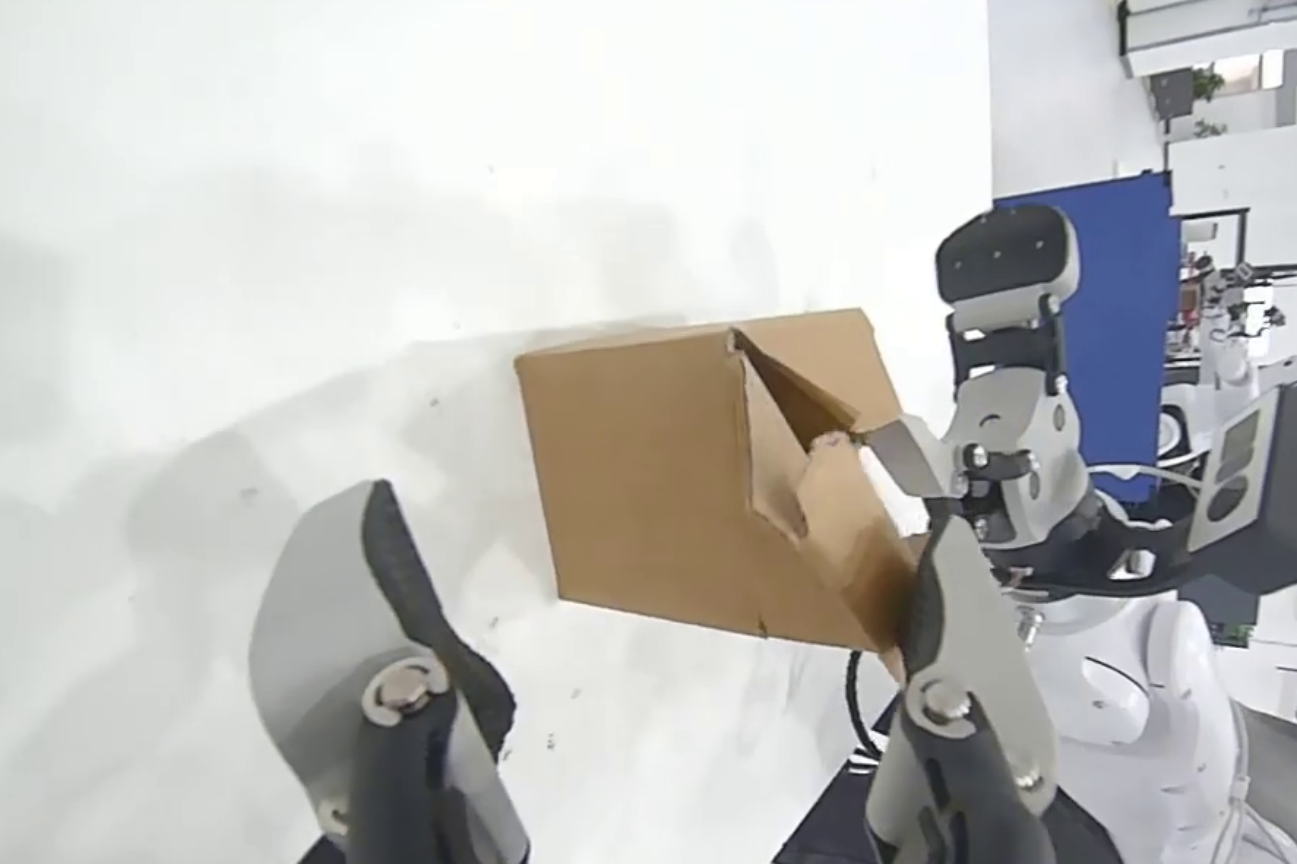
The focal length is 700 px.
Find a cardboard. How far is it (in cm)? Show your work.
Position in the image: (702, 484)
Edges: (701, 326), (734, 630)
Apparent size = sqrt((734 - 701)**2 + (630 - 326)**2) = 306 px
Actual size ~ 8.0 cm
Distance from the camera = focal length * actual size / apparent size = 700 * 8.0 / 306 = 18.3 cm
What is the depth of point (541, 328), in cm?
22.1
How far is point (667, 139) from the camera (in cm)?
26.4
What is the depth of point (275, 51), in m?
0.149
